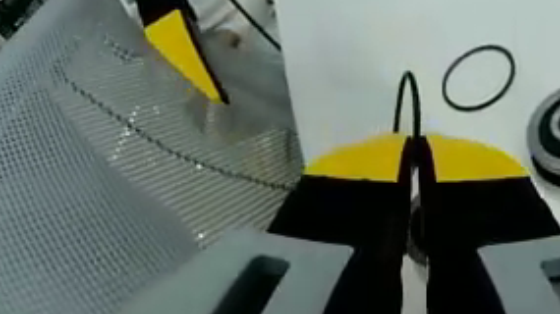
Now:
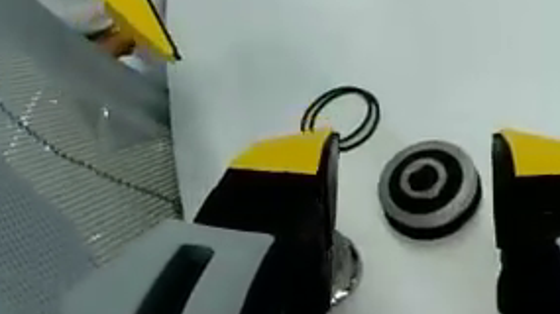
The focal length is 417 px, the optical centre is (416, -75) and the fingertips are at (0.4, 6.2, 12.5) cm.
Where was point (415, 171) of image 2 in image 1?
out of view
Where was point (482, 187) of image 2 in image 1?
out of view
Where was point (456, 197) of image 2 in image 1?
out of view
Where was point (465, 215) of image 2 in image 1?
out of view
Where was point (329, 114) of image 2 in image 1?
[462, 74]
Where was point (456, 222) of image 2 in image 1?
out of view
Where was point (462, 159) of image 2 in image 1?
out of view
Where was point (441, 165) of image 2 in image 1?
out of view
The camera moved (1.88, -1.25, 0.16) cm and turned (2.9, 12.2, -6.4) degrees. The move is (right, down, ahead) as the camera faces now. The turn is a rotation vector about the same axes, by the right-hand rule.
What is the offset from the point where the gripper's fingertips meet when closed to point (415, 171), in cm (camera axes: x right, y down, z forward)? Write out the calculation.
In image 1: out of view, so can't triangulate
Depth by eye ~ 15.1 cm
Right of the camera ~ 0.0 cm
Down from the camera ~ 10.2 cm
From the fingertips = (right, down, depth) - fingertips = (0.0, 10.2, 15.1) - (0.4, 6.2, 12.5) = (-0.4, 4.0, 2.6) cm
Would closing now pinch that exact spot? no
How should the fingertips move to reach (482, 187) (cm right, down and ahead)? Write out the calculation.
In image 1: out of view, so can't triangulate
Depth by eye ~ 14.9 cm
Right of the camera ~ 2.8 cm
Down from the camera ~ 11.0 cm
From the fingertips = (right, down, depth) - fingertips = (2.8, 11.0, 14.9) - (0.4, 6.2, 12.5) = (2.4, 4.8, 2.4) cm
Would closing now pinch that exact spot? no
